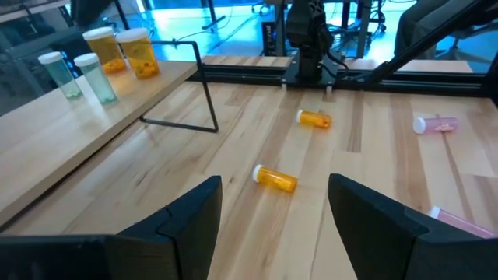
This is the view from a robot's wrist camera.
An arrow drawn on the photo from the pink pill bottle at <426, 124> to the white cap at <52, 57> points which way horizontally, left or right?
Left.
Rotate this image 180 degrees: would the pink pill bottle at <426, 124> then appear lower than the white cap at <52, 57>?
No.
Suppose the white cap at <52, 57> gets packed so it sits right over the pink pill bottle at <426, 124>. In the photo, does the white cap at <52, 57> move right or left?
Right.
